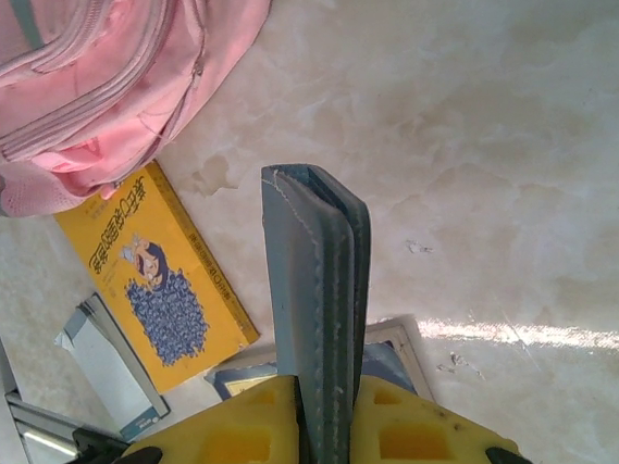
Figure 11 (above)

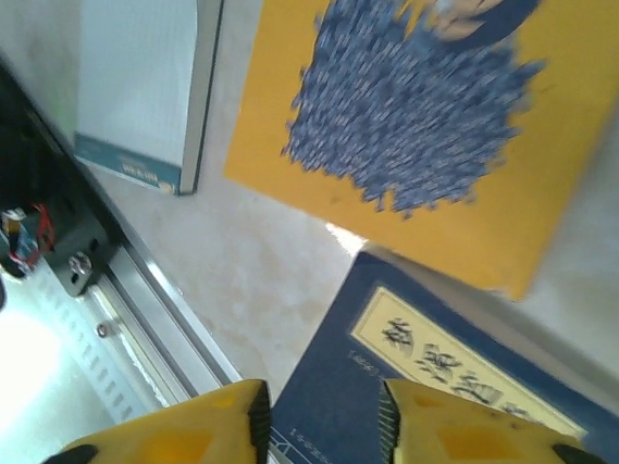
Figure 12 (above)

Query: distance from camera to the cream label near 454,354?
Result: 6.7 inches
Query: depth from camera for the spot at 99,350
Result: 12.2 inches
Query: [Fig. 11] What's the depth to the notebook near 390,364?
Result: 10.2 inches
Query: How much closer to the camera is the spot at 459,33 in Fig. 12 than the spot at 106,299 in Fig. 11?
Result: 10.3 inches
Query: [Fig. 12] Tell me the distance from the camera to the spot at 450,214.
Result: 6.4 inches
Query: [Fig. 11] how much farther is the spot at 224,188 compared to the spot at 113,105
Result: 2.2 inches
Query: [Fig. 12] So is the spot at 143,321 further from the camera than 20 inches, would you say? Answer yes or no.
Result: No
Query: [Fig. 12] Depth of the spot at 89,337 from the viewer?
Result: 12.4 inches
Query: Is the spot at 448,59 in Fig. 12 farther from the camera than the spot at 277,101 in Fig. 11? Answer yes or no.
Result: No
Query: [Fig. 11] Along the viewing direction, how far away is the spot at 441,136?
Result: 8.8 inches
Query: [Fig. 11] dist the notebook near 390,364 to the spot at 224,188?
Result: 6.6 inches
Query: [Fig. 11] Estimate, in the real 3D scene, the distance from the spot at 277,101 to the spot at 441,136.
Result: 4.2 inches
